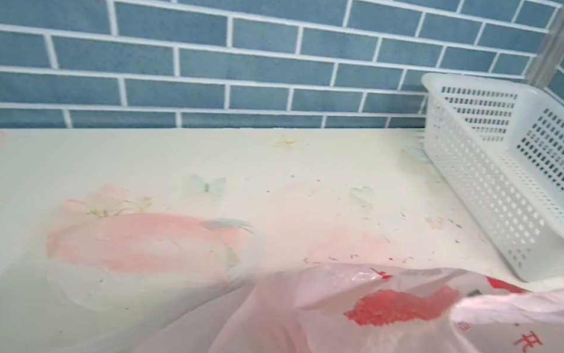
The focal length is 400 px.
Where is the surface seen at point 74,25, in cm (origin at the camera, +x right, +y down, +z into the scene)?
(-21.4, -14.7, 51.6)

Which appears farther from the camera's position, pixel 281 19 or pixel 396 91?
pixel 396 91

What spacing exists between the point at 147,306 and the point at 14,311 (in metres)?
0.090

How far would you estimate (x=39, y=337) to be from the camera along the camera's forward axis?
33.2 centimetres

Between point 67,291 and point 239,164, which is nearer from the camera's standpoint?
point 67,291

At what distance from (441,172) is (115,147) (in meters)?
0.432

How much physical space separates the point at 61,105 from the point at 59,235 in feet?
0.667

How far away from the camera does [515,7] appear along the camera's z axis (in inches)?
25.24

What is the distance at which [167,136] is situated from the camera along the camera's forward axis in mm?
549

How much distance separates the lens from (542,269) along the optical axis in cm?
40.7

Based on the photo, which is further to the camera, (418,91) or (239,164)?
(418,91)

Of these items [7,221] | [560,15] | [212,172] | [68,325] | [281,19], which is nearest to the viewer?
[68,325]

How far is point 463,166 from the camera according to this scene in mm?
517

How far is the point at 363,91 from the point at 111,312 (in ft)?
1.536

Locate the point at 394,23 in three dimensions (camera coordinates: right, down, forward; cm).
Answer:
(17.3, -21.0, 60.4)

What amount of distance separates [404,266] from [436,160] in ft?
0.748

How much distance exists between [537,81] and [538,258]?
1.529ft

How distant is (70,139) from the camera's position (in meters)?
0.519

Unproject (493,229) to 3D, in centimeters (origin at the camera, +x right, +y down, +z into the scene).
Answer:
(27.5, 6.4, 46.8)

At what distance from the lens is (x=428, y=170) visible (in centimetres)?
57.8

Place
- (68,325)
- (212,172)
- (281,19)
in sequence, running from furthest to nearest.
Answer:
(281,19)
(212,172)
(68,325)

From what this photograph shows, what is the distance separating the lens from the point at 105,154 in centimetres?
50.6

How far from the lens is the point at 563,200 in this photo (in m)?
0.579
